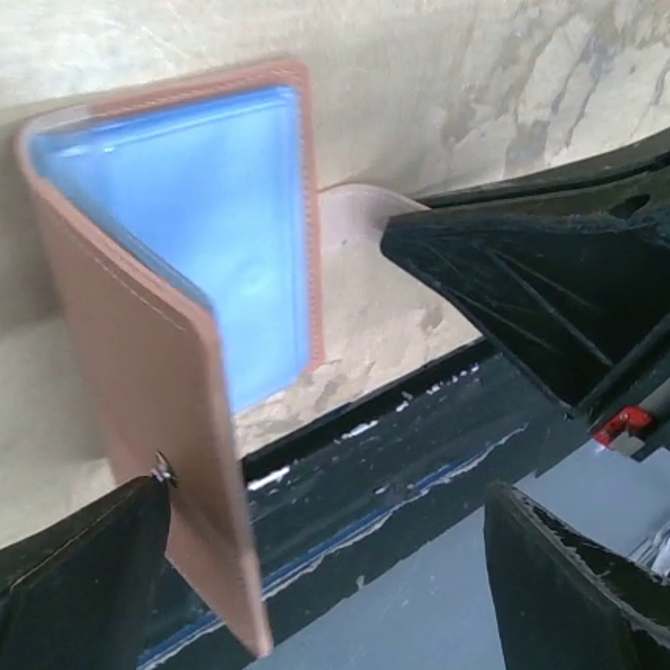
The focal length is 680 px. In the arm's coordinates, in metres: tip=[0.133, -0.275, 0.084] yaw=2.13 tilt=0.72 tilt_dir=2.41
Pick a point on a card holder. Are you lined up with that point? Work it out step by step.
Card holder: pixel (166, 171)
Going straight down, the gripper lands at: (158, 338)
Gap right in the picture ~ 0.006 m
Gap up in the picture ~ 0.051 m
Picture right, in the arm's axes = (cos(yaw), sin(yaw)) = (cos(2.13), sin(2.13)) = (-0.531, 0.848)
Picture up, in the arm's axes = (-sin(yaw), cos(yaw)) = (-0.848, -0.531)
Move = gap right * picture right + gap up * picture up = 0.006 * (-0.531, 0.848) + 0.051 * (-0.848, -0.531) = (-0.046, -0.022) m
New position = tip + move = (0.133, -0.275) + (-0.046, -0.022) = (0.087, -0.297) m
Length of the move = sqrt((-0.046)**2 + (-0.022)**2) = 0.051 m
Lined up (within 0.02 m)? 0.051 >= 0.02, so no
